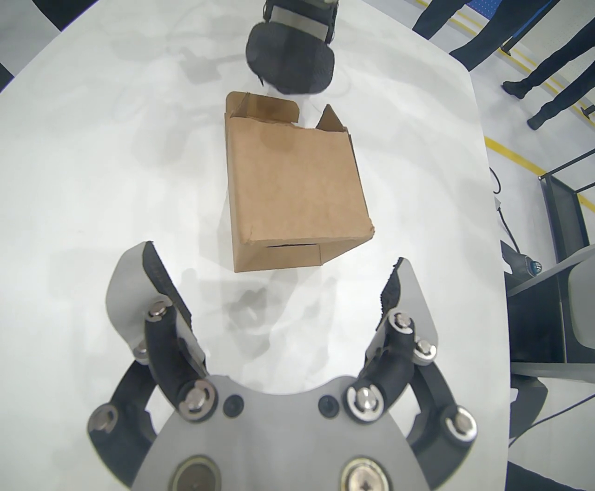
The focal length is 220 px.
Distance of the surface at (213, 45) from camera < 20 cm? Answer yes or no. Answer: No
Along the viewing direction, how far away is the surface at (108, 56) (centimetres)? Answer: Estimated at 21.0 cm.
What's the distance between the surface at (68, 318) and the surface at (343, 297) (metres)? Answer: roughly 0.209 m
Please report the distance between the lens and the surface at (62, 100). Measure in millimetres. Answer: Roughly 184 mm.
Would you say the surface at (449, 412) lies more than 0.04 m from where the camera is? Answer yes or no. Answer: Yes
